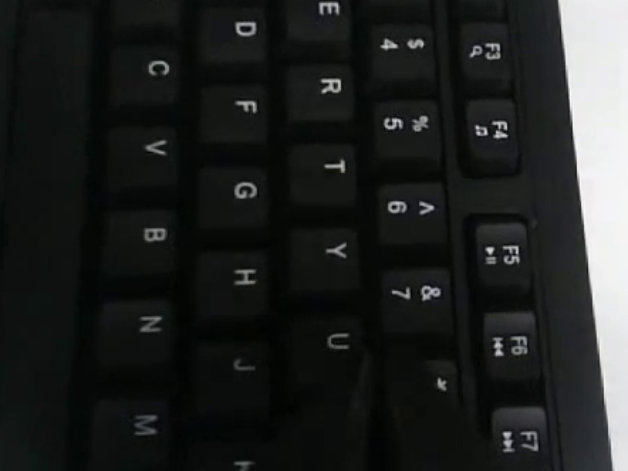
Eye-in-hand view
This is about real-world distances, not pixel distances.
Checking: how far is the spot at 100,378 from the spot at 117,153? 4.7 cm
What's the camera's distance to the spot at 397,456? 8.3 cm
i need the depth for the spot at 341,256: 14.5 cm
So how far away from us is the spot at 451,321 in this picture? 14.2 cm
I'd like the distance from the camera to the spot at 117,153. 15.3 cm
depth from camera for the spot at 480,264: 14.4 cm
